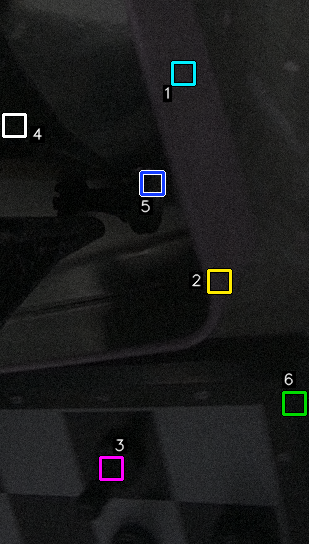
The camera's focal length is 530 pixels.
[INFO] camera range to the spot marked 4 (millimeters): 82
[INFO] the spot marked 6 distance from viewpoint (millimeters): 148
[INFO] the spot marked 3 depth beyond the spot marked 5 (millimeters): 28
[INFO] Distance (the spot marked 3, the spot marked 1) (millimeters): 118
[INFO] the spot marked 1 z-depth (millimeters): 113
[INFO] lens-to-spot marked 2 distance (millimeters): 110
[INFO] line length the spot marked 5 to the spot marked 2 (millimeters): 42
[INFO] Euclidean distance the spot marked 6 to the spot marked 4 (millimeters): 106
